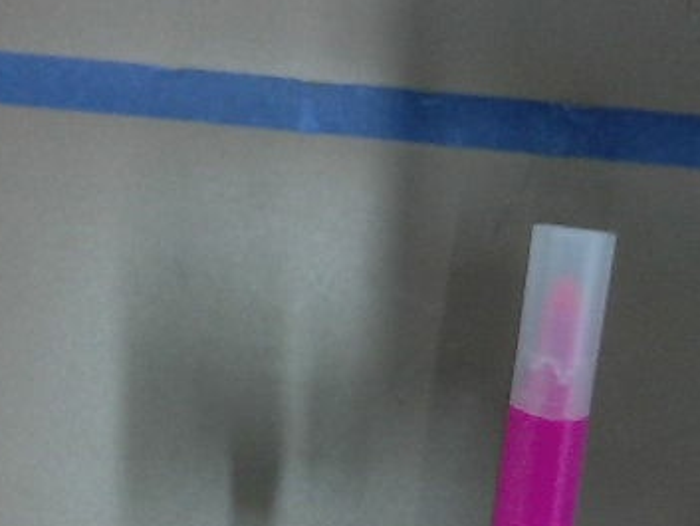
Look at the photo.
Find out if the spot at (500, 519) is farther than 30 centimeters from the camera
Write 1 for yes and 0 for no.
0
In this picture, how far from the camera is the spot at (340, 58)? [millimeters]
179 millimeters
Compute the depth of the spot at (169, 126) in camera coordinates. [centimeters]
18.3 centimeters
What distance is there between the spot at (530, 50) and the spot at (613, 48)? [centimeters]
1.6 centimeters
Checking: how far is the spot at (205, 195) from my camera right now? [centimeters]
18.4 centimeters
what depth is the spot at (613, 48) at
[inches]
6.9 inches
